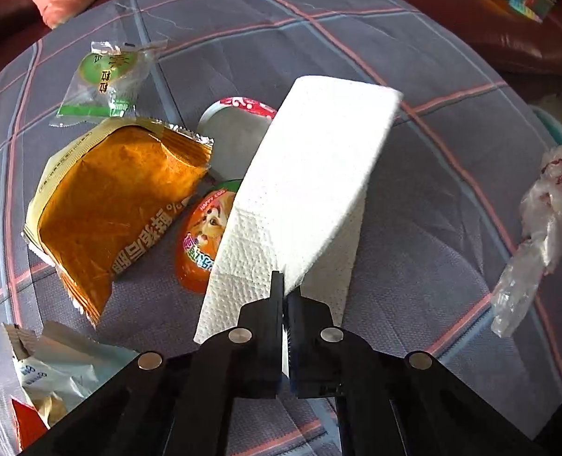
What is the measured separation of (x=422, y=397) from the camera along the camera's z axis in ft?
0.179

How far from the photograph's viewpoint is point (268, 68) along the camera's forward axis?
21.6 centimetres

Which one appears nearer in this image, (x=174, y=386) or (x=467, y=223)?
(x=174, y=386)

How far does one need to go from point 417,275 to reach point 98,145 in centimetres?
18.9

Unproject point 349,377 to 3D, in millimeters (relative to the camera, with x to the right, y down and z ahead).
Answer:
(17, 38, 63)

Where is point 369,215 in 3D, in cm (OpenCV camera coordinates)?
(5.4, -0.7, 16.8)

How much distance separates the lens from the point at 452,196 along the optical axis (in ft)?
0.579

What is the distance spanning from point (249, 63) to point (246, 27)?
0.229ft

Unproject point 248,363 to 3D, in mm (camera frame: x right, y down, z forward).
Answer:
(-9, 37, 71)

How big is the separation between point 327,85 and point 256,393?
0.121 metres

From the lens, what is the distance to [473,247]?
6.41 inches

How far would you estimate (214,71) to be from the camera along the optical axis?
0.695 feet

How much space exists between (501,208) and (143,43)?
371mm

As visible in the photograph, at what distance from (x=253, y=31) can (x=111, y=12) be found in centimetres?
24.6

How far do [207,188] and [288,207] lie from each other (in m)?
0.076

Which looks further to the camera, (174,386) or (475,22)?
(475,22)

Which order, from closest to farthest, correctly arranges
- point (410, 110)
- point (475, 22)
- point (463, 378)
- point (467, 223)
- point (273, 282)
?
point (273, 282), point (463, 378), point (467, 223), point (410, 110), point (475, 22)

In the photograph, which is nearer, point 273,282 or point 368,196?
point 273,282

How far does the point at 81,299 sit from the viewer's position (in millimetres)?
113

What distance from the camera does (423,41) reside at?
0.834 ft

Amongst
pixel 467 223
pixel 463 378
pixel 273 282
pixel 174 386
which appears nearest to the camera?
pixel 174 386

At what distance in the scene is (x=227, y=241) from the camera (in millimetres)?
126

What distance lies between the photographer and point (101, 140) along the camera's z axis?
0.118m
